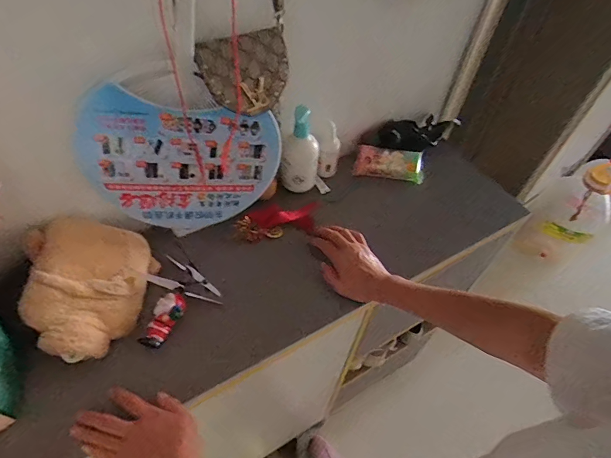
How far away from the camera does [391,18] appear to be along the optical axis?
3.303 ft

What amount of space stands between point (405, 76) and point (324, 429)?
1.156 meters

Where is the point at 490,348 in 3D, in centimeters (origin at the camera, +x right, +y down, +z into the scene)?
(22.9, 14.8, 49.2)

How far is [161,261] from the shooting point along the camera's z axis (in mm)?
644

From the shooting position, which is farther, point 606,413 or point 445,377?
point 445,377

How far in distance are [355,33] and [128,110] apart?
0.872 m

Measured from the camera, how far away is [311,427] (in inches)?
52.54

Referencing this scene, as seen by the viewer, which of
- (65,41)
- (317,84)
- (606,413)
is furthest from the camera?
(317,84)

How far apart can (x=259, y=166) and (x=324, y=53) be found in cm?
88.5

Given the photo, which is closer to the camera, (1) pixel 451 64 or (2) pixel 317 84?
(1) pixel 451 64

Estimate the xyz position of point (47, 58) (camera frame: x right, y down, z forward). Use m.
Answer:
(-0.318, -0.211, 0.493)

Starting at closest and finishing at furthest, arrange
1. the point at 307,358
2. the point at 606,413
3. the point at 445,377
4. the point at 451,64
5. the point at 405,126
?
the point at 606,413, the point at 405,126, the point at 451,64, the point at 445,377, the point at 307,358

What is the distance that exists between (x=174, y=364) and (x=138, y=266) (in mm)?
266

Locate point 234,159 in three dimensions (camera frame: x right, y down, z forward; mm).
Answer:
(-107, -104, 595)

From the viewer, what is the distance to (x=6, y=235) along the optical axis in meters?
0.532

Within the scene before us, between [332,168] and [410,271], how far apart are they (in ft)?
1.207

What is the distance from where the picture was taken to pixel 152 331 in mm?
557

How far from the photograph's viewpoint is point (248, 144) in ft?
1.916

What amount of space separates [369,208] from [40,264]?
63.8 centimetres

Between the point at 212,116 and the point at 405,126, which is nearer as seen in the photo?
the point at 212,116

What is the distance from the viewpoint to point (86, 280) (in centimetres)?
55.3

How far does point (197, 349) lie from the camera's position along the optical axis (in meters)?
0.780

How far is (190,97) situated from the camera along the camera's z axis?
514mm
